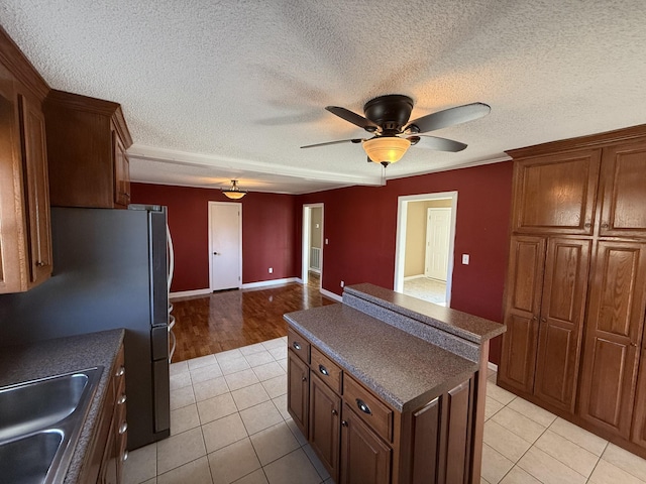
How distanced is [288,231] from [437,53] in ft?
19.2

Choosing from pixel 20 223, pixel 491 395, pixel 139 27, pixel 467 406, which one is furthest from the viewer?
pixel 491 395

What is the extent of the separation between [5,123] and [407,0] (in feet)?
5.37

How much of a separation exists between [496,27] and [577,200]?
1.88 m

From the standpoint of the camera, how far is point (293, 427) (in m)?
2.11

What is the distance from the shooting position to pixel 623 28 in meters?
0.93

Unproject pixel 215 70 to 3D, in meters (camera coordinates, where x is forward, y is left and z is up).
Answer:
(1.24, 0.50, 0.80)

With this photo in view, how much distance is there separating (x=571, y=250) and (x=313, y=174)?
9.17ft

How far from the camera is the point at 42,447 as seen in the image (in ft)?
3.27

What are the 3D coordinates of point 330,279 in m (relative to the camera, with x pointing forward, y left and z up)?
(5.73, -0.16, -0.81)

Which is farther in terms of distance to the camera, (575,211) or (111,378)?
(575,211)

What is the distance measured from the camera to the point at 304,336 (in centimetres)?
181

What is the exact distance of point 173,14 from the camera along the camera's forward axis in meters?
0.91

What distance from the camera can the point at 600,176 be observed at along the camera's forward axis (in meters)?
2.01

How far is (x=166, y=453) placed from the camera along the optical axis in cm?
185

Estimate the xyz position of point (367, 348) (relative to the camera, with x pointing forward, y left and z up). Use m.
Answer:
(1.54, -0.26, -0.61)

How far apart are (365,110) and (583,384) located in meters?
2.69

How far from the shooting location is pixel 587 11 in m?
0.86

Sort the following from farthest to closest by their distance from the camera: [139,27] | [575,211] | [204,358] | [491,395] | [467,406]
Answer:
[204,358], [491,395], [575,211], [467,406], [139,27]

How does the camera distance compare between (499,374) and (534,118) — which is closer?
(534,118)

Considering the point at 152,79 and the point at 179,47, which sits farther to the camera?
the point at 152,79

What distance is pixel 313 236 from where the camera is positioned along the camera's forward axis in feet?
26.7

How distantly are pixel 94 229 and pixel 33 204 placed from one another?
0.41 m
